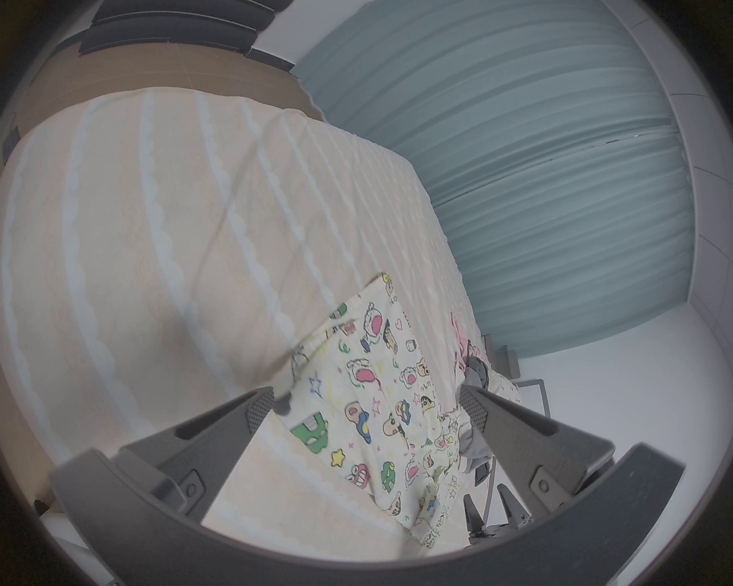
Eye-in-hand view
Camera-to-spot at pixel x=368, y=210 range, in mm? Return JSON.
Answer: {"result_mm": 417}
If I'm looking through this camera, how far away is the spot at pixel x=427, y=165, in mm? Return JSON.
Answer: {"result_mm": 1176}
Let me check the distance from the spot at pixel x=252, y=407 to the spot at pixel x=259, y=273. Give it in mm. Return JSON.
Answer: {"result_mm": 147}
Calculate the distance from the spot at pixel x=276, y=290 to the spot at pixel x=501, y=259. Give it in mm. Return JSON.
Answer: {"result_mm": 1574}
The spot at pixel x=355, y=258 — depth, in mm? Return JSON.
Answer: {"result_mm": 329}
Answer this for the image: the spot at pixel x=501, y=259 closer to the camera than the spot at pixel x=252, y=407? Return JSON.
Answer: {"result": false}
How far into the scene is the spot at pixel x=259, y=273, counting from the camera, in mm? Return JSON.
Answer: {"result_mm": 187}
